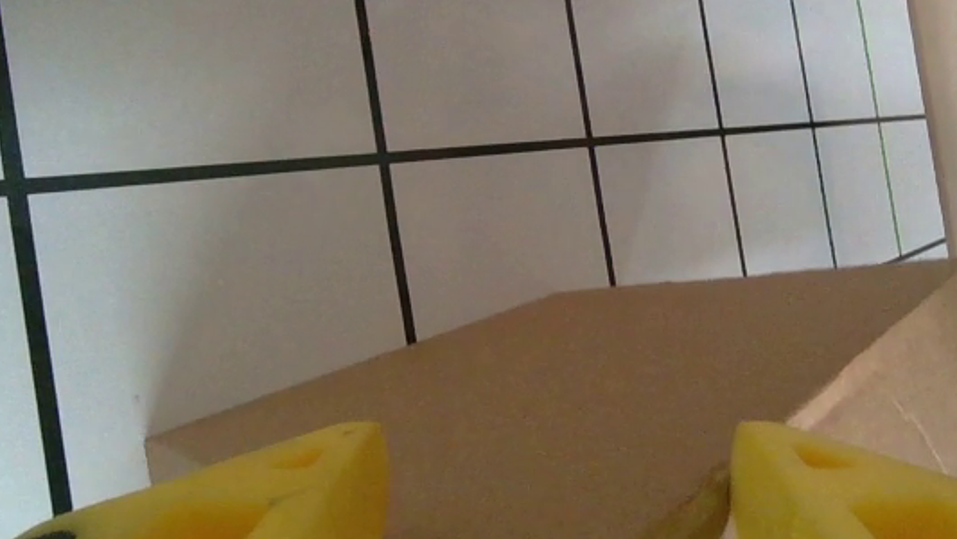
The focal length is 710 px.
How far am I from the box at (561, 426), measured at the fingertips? 2.7 centimetres.
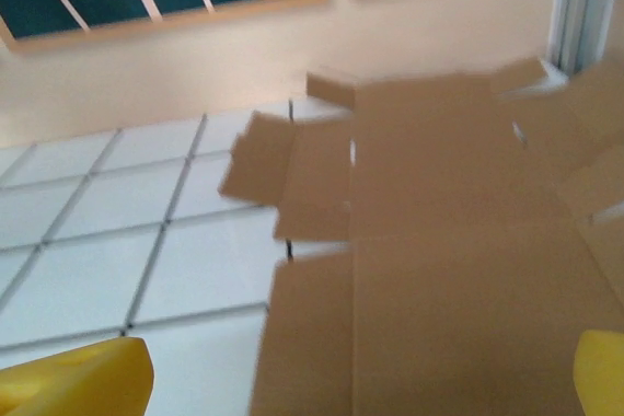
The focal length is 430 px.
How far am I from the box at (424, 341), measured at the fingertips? 14.1 centimetres.
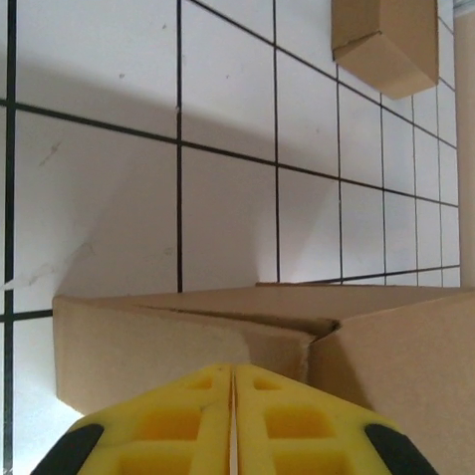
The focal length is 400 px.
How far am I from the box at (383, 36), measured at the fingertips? 37.2 centimetres.
